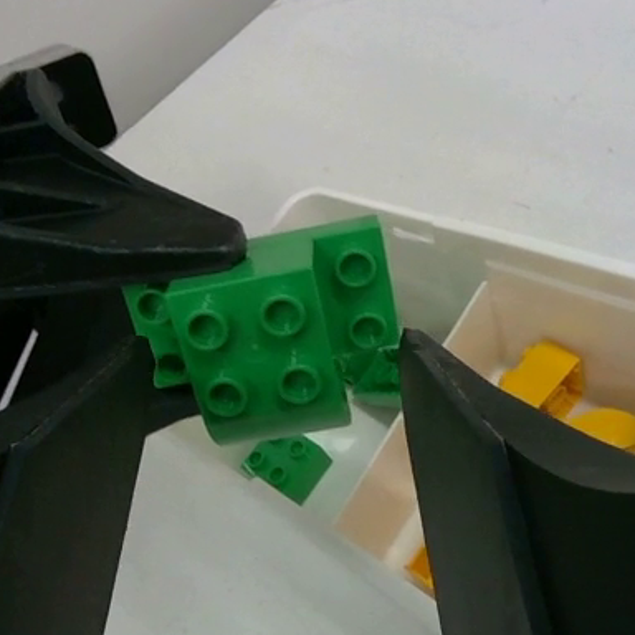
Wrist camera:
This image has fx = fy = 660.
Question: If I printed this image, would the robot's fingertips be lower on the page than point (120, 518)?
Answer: no

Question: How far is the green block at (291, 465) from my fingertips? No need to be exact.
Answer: 19 centimetres

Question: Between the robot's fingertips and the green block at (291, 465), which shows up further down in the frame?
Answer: the green block at (291, 465)

